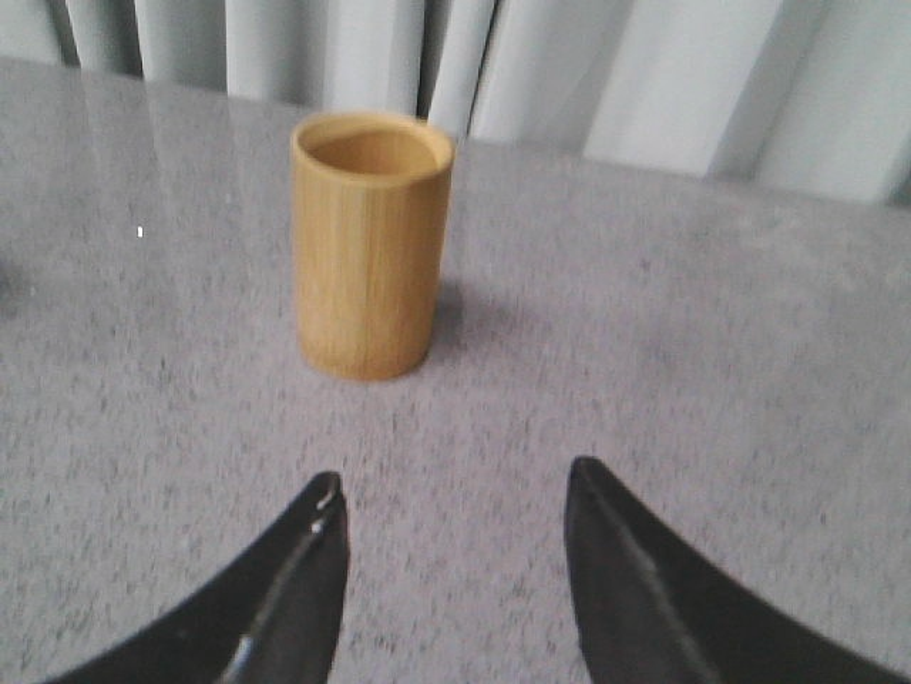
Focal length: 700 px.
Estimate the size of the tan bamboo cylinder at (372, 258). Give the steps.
Real span ≈ 14.5 cm
Edges: (372, 113), (372, 379)
Span in the image = 379 - 113 = 266 px
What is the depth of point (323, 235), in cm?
33.8
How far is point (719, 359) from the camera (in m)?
0.453
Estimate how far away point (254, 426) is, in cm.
35.7
